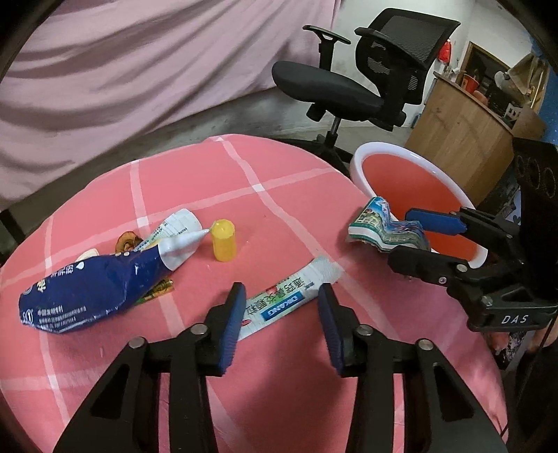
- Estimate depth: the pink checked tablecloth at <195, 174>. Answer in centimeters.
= 18.0
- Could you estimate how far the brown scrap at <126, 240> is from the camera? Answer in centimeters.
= 12.6
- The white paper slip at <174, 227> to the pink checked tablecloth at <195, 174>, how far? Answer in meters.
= 0.066
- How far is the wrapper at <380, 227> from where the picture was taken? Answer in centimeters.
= 14.4
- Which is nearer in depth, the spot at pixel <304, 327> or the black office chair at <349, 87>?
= spot at pixel <304, 327>
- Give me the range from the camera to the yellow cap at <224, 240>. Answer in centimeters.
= 12.4
